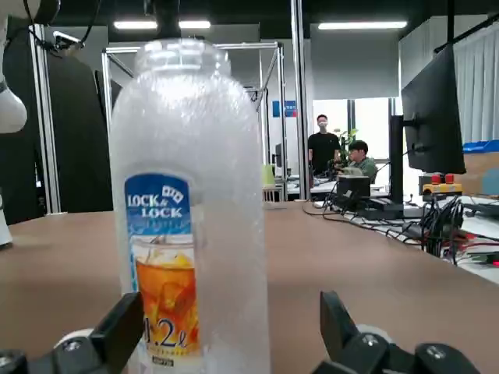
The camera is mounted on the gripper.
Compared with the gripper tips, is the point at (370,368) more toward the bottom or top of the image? bottom
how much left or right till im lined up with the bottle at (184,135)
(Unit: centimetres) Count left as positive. 2.4
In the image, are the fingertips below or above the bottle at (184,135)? below
